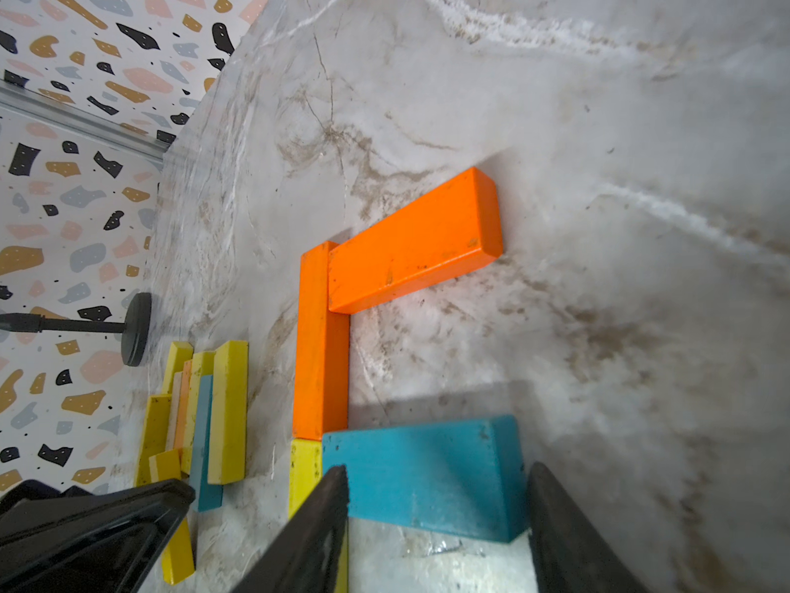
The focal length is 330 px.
Along the tool axis, the blue block sits beyond the tool tip by 9 millimeters.
The off-center distance of the blue block from the gripper centerline is 6 millimeters left.
